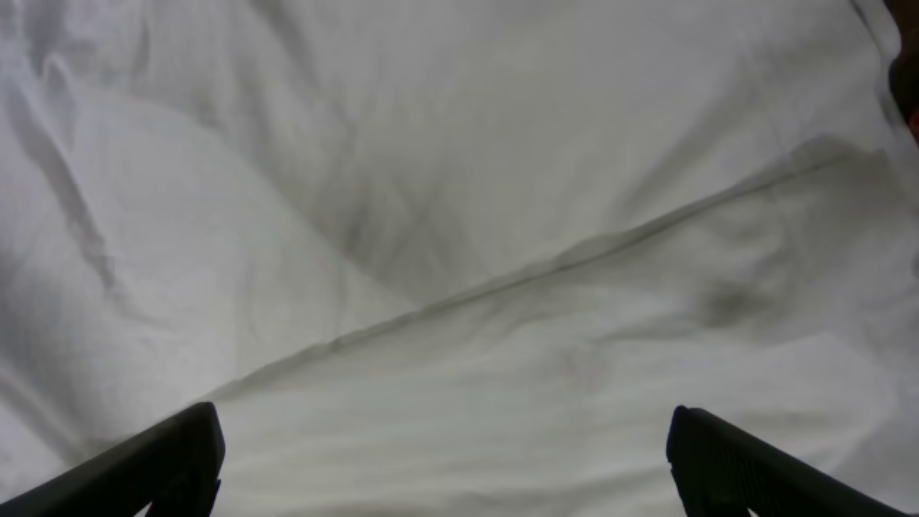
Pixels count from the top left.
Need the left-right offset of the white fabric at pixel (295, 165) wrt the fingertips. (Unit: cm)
7.1 cm left
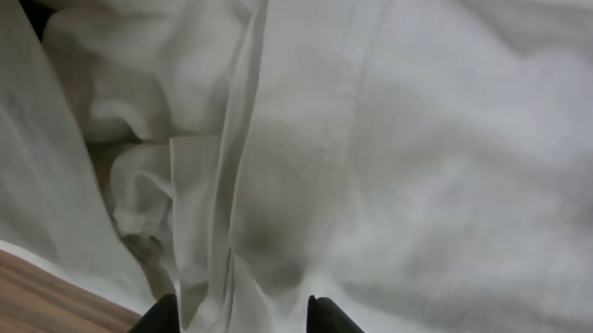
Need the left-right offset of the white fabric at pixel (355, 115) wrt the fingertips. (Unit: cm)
2.9 cm right
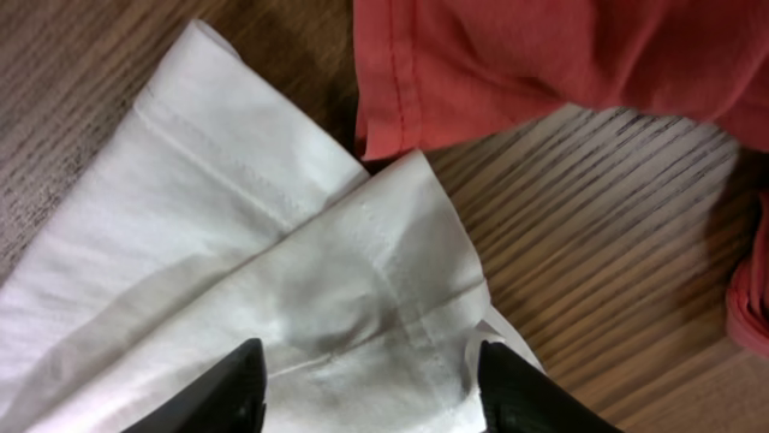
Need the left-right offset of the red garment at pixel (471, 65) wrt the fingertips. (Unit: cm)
2.1 cm right
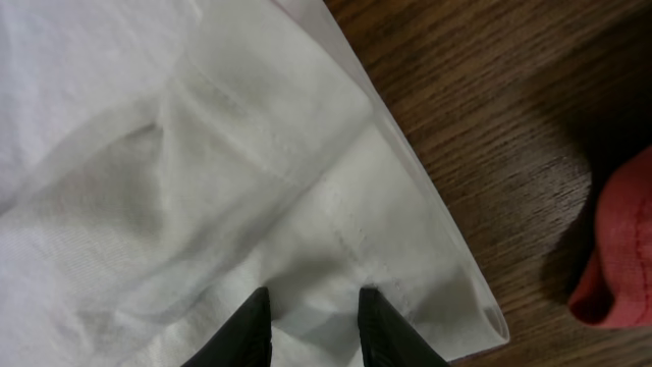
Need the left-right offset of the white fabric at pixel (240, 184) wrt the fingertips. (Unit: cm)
2.2 cm left
